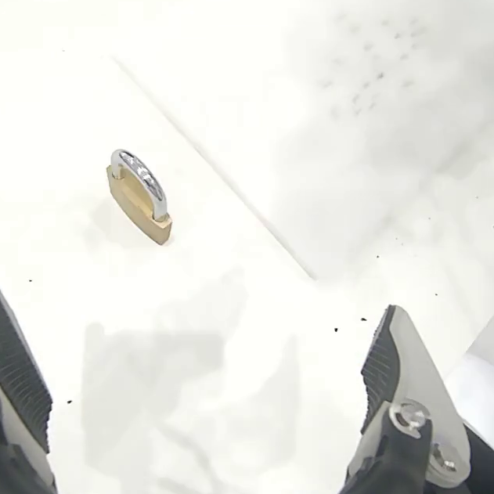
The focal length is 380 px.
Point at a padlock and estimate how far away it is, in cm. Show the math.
Pixel: (140, 207)
Edges: (111, 157), (169, 234)
Size in the image = √((169 - 111)² + (234 - 157)²) = 96 px
Actual size ≈ 5.1 cm
Depth = focal length × actual size / size in the image = 380 × 5.1 / 96 = 20.2 cm
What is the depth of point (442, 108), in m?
0.274
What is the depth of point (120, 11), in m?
0.245
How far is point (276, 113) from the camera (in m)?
0.251
